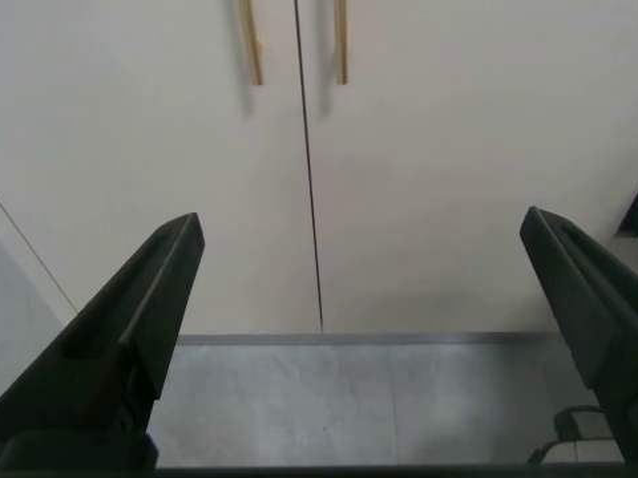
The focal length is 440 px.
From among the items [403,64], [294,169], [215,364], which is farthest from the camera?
[215,364]

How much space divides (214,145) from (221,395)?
450 mm

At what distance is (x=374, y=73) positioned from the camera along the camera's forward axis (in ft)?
1.368

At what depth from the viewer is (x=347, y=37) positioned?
395mm

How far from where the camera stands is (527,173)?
49.1 centimetres

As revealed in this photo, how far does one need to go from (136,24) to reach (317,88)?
170 millimetres

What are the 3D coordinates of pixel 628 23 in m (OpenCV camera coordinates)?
(0.279, -0.195, 0.381)

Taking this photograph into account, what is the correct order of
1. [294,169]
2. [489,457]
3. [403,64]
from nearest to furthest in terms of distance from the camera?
[403,64] → [294,169] → [489,457]

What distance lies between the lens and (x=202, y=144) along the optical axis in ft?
1.546

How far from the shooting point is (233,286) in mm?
627

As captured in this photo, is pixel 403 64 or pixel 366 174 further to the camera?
pixel 366 174

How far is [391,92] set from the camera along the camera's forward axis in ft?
1.408

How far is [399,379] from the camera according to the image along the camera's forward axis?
74.2cm

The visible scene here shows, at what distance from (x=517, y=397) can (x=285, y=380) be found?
39.3 centimetres

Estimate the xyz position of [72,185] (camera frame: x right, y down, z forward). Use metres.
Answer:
(-0.287, -0.063, 0.509)

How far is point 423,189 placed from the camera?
0.508 meters

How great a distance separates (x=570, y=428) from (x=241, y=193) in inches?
18.72

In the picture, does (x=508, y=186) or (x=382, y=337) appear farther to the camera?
(x=382, y=337)

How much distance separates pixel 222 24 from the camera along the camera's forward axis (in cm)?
38.8

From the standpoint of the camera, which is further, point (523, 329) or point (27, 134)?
point (523, 329)

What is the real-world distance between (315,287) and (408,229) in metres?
0.164

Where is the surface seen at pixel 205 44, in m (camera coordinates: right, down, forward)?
(-0.104, -0.178, 0.400)

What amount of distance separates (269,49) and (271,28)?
0.019m
